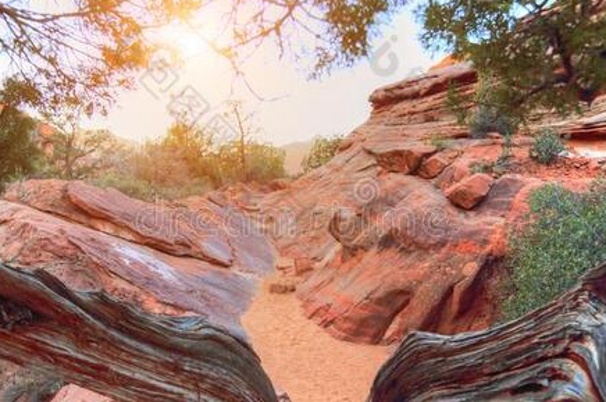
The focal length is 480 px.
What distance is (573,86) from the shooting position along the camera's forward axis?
6.44 ft

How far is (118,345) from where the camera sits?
2.48 m

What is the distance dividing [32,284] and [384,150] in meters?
13.4

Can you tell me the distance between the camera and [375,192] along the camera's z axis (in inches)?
534

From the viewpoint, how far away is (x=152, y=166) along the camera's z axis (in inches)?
1041

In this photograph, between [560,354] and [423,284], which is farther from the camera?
[423,284]

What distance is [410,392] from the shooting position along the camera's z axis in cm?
277

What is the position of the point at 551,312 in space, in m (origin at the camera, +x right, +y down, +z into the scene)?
(1.20, 0.54, 2.33)

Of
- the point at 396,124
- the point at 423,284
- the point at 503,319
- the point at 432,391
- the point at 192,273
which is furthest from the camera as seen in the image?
the point at 396,124

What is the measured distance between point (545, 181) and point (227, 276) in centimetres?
764

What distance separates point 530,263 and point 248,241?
10670 mm

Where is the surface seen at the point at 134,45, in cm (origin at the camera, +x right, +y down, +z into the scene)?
(-131, -120, 376)

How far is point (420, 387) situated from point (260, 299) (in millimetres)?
9198

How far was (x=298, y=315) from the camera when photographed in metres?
10.8

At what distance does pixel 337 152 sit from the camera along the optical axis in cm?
2233

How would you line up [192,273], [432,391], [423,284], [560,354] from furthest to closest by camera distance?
[192,273], [423,284], [432,391], [560,354]

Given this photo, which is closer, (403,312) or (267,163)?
(403,312)

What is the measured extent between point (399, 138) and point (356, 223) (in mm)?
6194

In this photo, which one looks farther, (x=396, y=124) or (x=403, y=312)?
(x=396, y=124)

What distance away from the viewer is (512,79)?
216 cm

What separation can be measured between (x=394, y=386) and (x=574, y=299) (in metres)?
1.16

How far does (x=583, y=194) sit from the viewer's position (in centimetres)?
757

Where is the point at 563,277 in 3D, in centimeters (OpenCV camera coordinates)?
(337, 99, 624)
